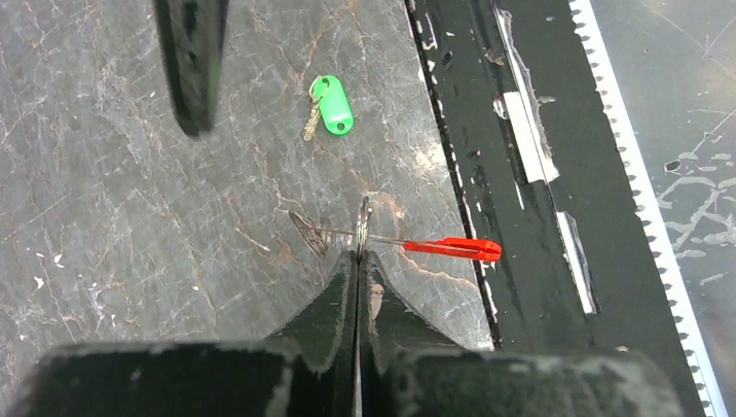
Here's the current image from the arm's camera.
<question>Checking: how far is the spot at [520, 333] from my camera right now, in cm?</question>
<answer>30.8 cm.</answer>
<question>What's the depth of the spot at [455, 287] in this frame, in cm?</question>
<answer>31.9 cm.</answer>
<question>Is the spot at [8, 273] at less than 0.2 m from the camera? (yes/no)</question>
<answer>No.</answer>
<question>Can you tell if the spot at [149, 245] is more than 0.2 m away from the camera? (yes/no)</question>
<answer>Yes.</answer>
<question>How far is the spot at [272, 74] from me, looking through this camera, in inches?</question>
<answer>14.2 in.</answer>
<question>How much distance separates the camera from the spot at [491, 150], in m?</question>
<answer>0.328 m.</answer>
